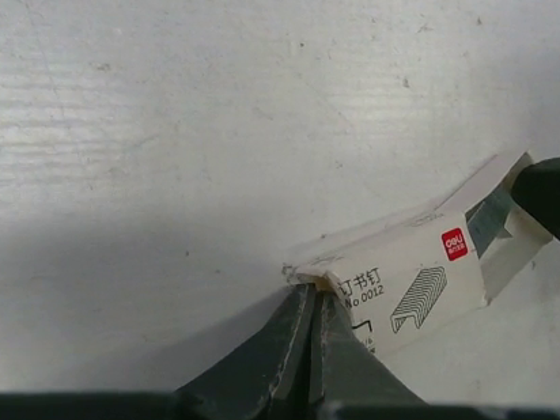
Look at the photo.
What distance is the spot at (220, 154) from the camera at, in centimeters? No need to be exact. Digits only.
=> 14
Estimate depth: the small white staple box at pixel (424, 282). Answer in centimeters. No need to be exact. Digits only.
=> 15
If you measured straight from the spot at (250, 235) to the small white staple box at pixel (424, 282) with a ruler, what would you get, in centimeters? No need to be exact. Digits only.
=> 5
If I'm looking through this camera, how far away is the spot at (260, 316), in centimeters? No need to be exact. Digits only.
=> 15
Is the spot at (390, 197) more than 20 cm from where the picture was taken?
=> no
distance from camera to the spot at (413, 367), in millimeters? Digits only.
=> 167
